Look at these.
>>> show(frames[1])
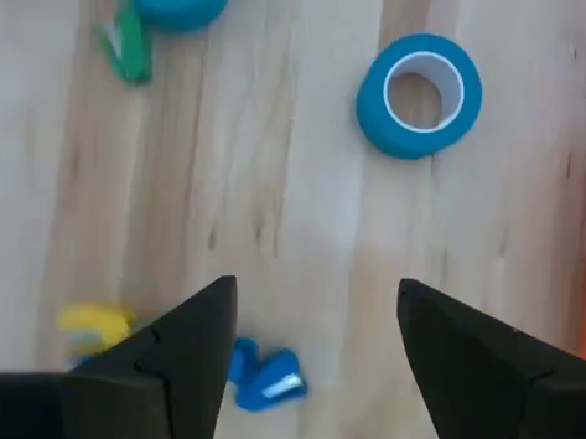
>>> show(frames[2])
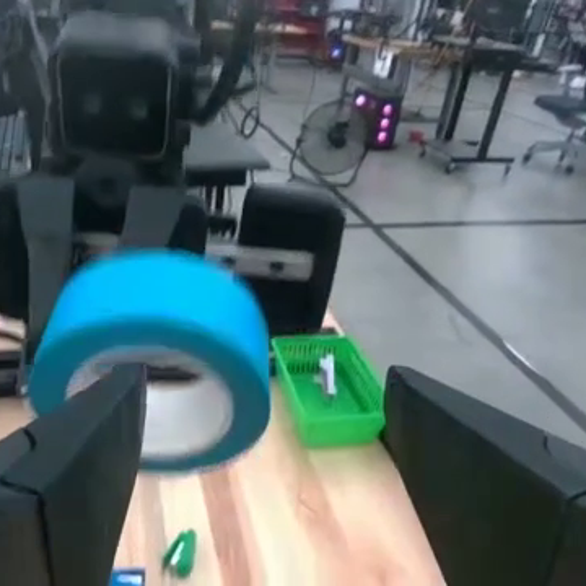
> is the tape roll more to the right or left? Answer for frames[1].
right
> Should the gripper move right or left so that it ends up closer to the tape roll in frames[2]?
left
